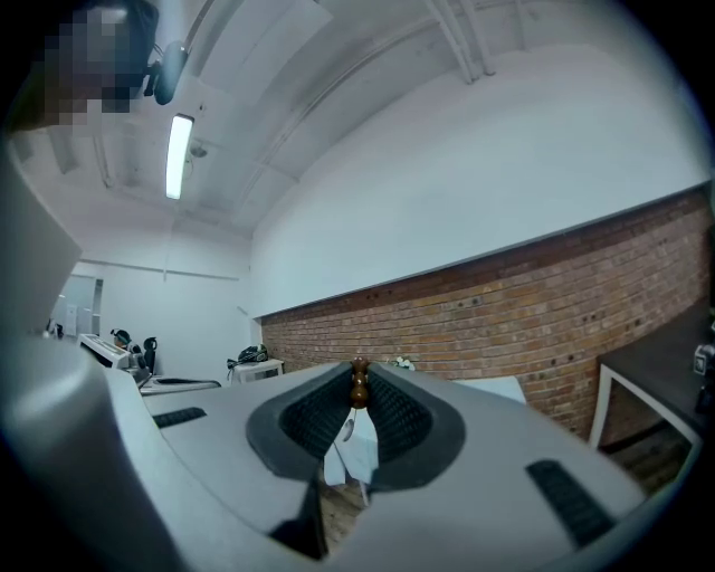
Between the surface at (x=384, y=388) and the surface at (x=231, y=318), the nearer to the camera turns out to be the surface at (x=384, y=388).
Taking depth into account, the surface at (x=385, y=423) and the surface at (x=383, y=334) are 1.1 m apart.
In camera coordinates, the surface at (x=383, y=334) has a depth of 1.2 m.
